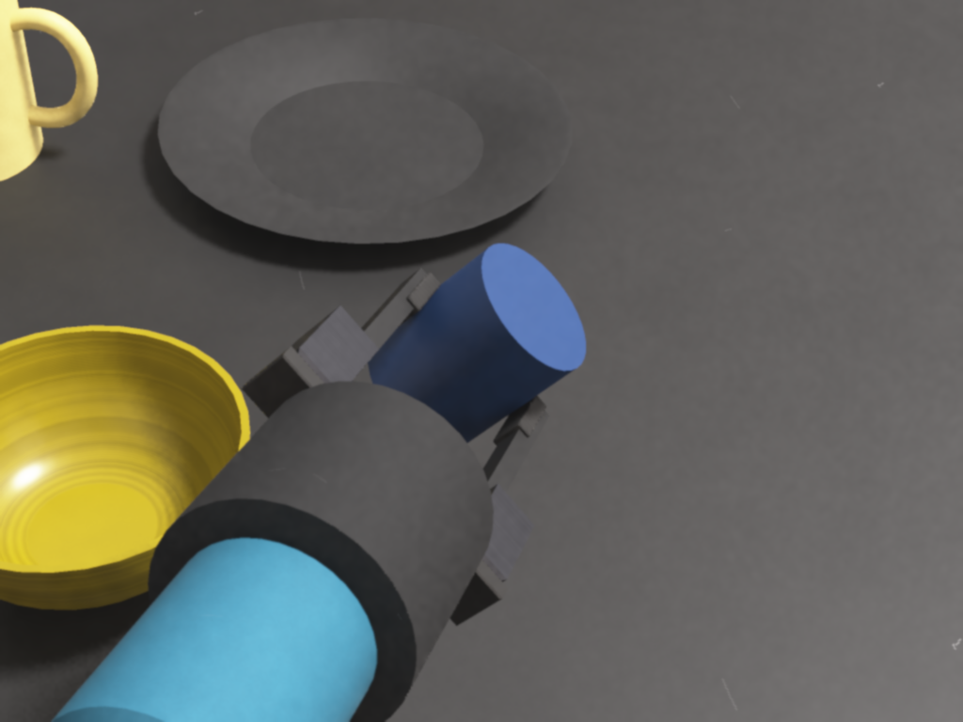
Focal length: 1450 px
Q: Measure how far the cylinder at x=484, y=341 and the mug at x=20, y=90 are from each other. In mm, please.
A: 374
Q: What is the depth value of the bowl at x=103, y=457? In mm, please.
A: 580
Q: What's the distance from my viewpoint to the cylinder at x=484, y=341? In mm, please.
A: 449
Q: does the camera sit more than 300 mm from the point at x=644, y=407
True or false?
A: true
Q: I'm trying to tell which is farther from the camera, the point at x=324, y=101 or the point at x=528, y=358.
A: point at x=324, y=101
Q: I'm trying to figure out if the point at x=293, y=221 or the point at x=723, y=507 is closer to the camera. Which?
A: point at x=723, y=507
